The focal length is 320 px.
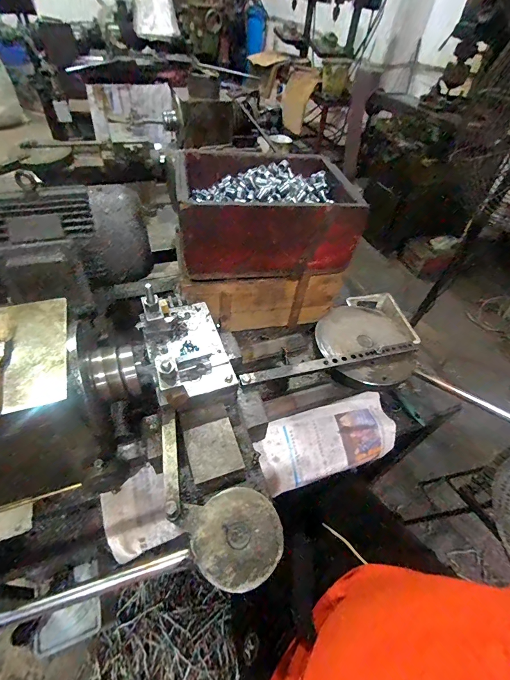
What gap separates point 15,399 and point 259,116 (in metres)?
1.315

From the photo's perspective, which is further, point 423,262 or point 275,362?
point 423,262

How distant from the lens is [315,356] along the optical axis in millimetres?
612

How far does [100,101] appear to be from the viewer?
88.06 inches

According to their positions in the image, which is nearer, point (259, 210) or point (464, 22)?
point (259, 210)

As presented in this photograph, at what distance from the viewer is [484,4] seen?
4.858ft

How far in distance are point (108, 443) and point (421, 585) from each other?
0.431 m

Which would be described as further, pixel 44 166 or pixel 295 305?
pixel 44 166

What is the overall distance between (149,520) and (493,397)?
1854 mm

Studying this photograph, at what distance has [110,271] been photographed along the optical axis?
0.623m

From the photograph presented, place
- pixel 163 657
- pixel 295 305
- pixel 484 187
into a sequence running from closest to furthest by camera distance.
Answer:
1. pixel 295 305
2. pixel 163 657
3. pixel 484 187

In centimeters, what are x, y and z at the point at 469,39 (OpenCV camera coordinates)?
(115.6, -161.8, 172.5)

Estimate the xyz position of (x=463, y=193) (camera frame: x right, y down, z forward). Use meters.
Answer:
(1.525, -1.069, 2.342)

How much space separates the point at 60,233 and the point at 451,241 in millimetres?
2658

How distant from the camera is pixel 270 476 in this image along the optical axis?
56.1cm

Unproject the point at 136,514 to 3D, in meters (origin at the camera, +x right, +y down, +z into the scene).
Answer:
(-0.190, 0.279, 0.512)

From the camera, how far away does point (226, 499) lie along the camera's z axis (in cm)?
38.6

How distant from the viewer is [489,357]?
6.370ft

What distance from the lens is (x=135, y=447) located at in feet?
1.498

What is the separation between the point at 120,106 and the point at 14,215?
2328 millimetres

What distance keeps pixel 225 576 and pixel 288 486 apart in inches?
9.58

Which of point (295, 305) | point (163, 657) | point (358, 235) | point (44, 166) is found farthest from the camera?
point (44, 166)

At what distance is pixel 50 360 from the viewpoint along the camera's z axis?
343 mm
